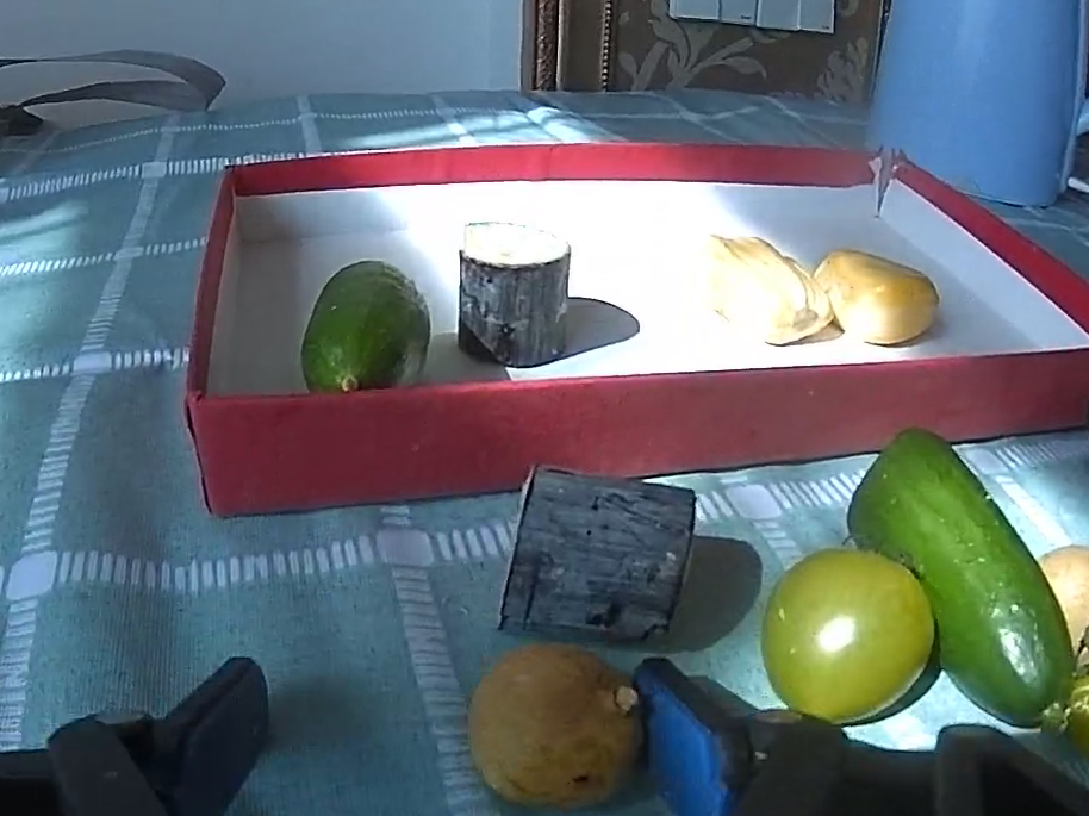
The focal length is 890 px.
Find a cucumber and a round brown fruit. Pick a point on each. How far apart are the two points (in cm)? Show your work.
Cucumber: at (963, 574), depth ≈ 15.9 cm
Round brown fruit: at (558, 726), depth ≈ 13.8 cm
Gap in the image plane ≈ 8.9 cm
Depth gap = 15.9 − 13.8 = 2.1 cm
Straight-line distance = √(gap in the image plane² + depth gap²) = √(8.9² + 2.1²) = 9.1 cm
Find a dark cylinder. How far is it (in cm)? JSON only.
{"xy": [599, 553], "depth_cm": 16.3}
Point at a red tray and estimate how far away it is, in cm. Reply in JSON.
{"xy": [671, 449], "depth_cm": 22.1}
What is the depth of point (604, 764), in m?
0.137
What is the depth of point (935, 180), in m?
0.353
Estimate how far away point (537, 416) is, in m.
0.205
